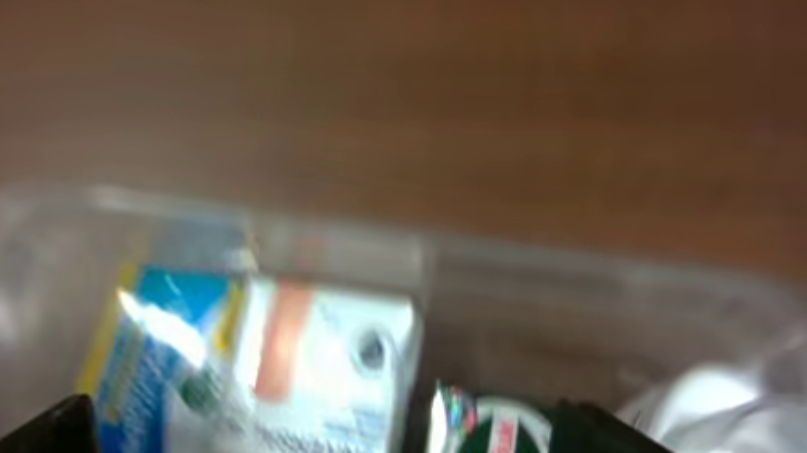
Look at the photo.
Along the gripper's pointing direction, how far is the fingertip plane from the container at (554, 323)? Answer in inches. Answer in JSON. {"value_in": 6.6}
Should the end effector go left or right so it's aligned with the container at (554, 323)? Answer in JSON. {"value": "right"}
